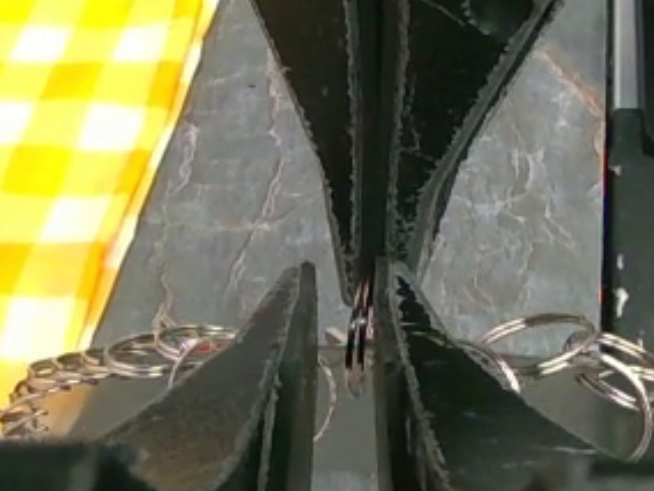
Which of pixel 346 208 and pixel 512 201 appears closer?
pixel 346 208

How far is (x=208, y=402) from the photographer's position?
0.092m

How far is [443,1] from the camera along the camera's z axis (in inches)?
4.03

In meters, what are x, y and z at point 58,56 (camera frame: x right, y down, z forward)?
(-0.127, -0.089, 0.424)

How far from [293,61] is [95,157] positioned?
282mm

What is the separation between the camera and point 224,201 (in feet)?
1.244

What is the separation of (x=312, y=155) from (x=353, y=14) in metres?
0.281

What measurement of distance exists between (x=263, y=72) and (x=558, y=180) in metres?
0.144

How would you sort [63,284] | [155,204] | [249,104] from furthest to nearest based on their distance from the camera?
[249,104]
[155,204]
[63,284]

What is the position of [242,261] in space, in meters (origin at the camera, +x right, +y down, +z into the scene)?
(-0.033, 0.006, 0.363)

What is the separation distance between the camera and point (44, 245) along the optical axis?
363 millimetres

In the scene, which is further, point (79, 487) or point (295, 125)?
point (295, 125)

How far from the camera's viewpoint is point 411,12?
10.6 centimetres

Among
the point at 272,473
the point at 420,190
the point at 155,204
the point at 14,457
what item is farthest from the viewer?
the point at 155,204

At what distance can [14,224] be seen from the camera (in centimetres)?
37.1

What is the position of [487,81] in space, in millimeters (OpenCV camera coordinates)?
(20, -21, 112)

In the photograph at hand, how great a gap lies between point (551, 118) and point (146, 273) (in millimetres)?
186

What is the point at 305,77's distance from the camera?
4.84 inches

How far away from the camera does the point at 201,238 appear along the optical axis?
1.215ft

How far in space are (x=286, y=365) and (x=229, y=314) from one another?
0.240m

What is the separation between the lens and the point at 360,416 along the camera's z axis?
1.064ft

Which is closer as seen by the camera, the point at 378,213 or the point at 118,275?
the point at 378,213

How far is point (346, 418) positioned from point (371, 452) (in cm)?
1.5
